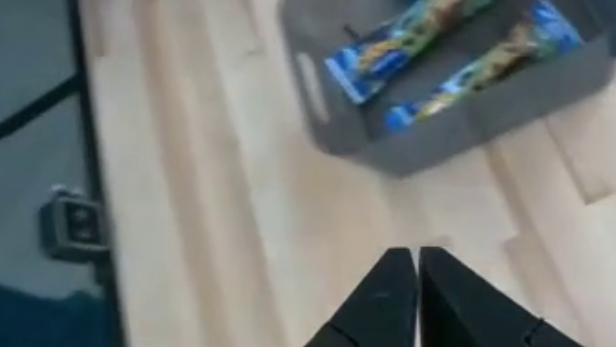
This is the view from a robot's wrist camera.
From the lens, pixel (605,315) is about 325 mm away.
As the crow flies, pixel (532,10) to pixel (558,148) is 94 mm.
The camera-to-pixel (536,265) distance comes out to 352 mm.
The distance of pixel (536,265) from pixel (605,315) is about 48 mm.
